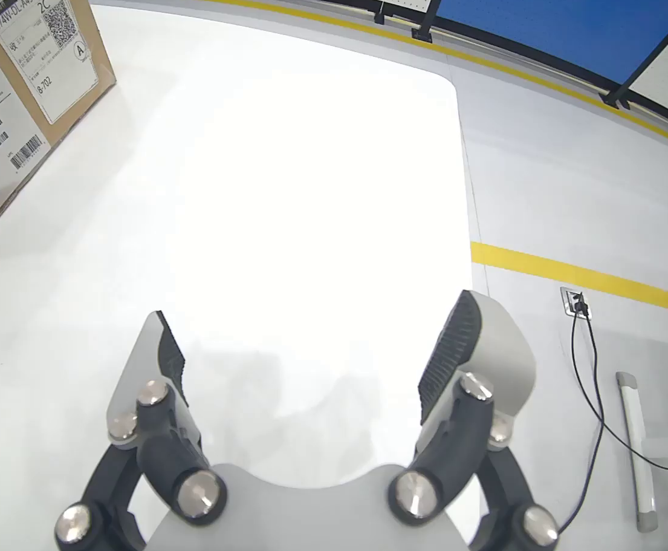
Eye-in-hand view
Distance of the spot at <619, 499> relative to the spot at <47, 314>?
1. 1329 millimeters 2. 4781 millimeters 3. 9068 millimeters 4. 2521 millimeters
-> 1
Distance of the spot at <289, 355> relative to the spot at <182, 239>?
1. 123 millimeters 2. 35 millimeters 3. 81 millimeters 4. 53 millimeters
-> 1
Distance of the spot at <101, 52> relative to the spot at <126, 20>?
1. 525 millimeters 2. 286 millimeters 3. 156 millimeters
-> 3
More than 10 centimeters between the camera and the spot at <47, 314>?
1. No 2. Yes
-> 2
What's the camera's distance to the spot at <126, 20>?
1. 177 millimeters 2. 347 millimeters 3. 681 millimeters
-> 2
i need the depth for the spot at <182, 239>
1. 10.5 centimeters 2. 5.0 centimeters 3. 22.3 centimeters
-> 3
